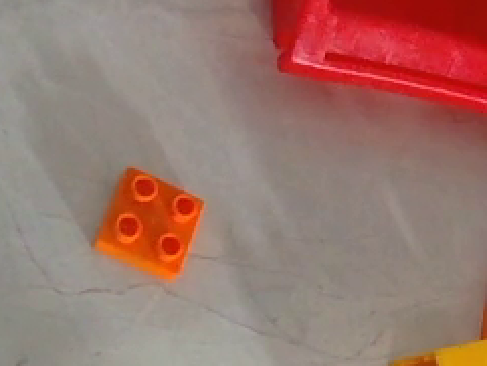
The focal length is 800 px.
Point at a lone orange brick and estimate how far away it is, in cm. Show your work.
Position in the image: (150, 221)
Opposite edges: (107, 206), (191, 242)
Size in pixels = √((191 − 107)² + (242 − 206)²) = 91 px
Physical size ≈ 3.2 cm
Depth = focal length × physical size / size in pixels = 800 × 3.2 / 91 = 28.1 cm
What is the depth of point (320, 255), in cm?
32.0
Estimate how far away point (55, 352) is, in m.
0.264
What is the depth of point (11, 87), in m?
0.285
